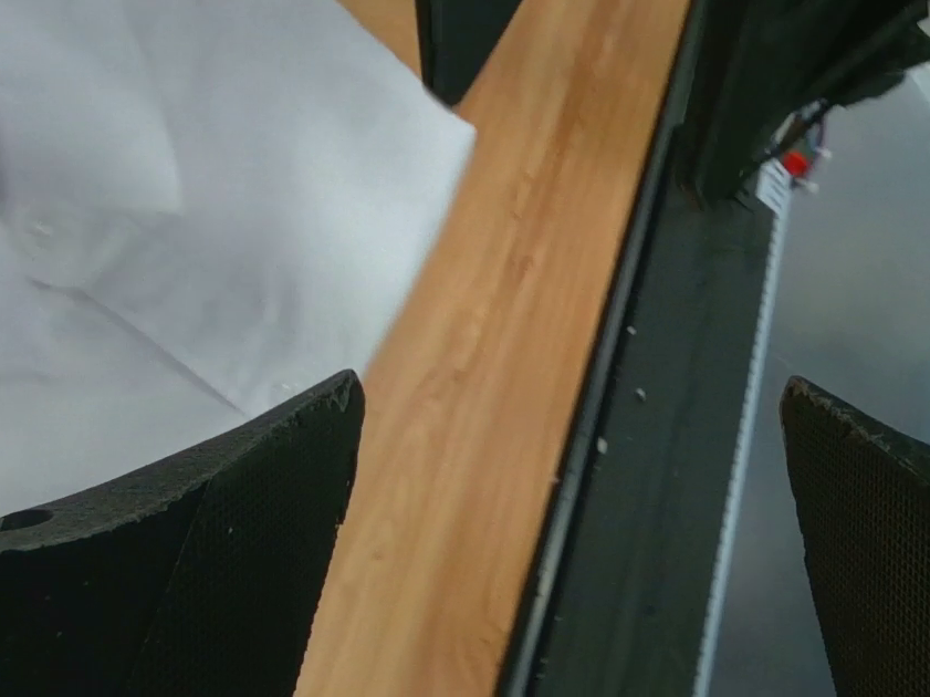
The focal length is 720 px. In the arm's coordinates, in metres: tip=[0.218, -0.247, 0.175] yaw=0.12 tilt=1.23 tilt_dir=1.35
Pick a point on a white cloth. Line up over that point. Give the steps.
White cloth: pixel (162, 158)
Spot straight below the gripper: (257, 425)
Gap right in the image ≈ -0.051 m
Gap up in the image ≈ 0.087 m
Image right, in the arm's axes = (cos(yaw), sin(yaw)) = (cos(0.12), sin(0.12)) = (0.993, 0.120)
Image up, in the arm's axes = (-sin(yaw), cos(yaw)) = (-0.120, 0.993)
Move = gap right × image right + gap up × image up = -0.051 × (0.993, 0.120) + 0.087 × (-0.120, 0.993) = (-0.061, 0.080) m
Goal = tip + move = (0.218, -0.247) + (-0.061, 0.080) = (0.157, -0.167) m
Length of the move = √((-0.061)² + 0.080²) = 0.101 m
Lined up already (within 0.02 m)? 0.101 ≥ 0.02, so no
